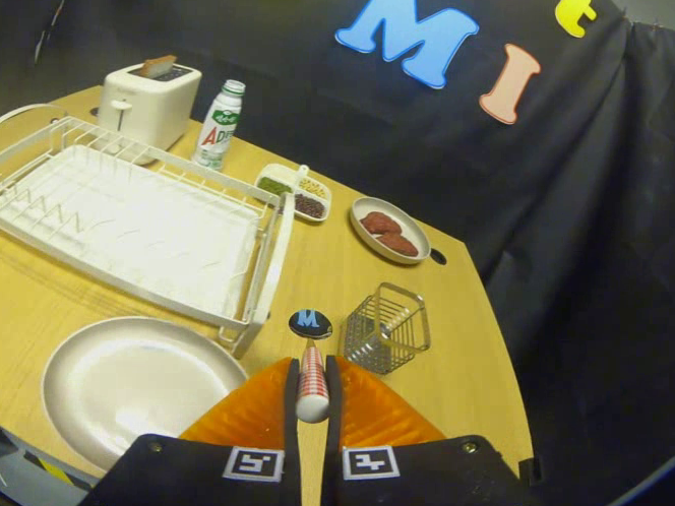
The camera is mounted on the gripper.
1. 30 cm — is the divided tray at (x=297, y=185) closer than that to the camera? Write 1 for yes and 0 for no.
0
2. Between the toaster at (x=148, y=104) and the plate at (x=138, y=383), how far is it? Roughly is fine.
43 cm
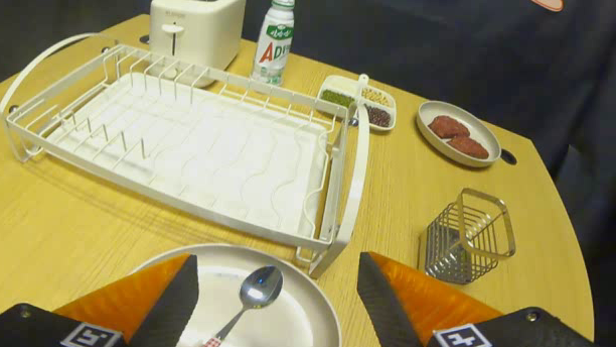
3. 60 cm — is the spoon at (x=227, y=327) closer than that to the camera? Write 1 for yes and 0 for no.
1
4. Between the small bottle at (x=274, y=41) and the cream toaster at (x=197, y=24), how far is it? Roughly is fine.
13 cm
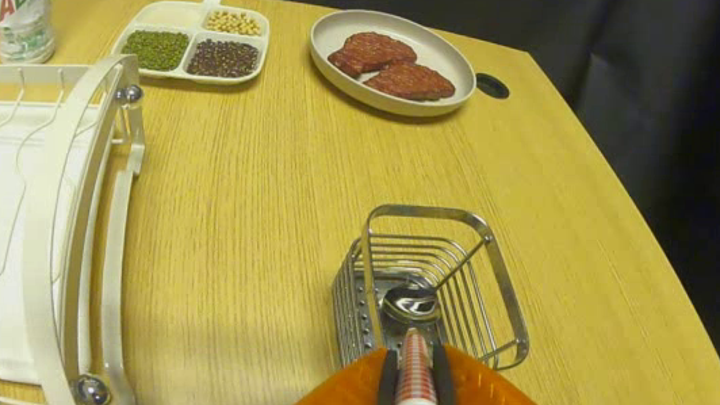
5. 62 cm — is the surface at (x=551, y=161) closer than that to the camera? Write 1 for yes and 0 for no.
1
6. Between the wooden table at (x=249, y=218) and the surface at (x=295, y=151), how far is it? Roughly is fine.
9 cm
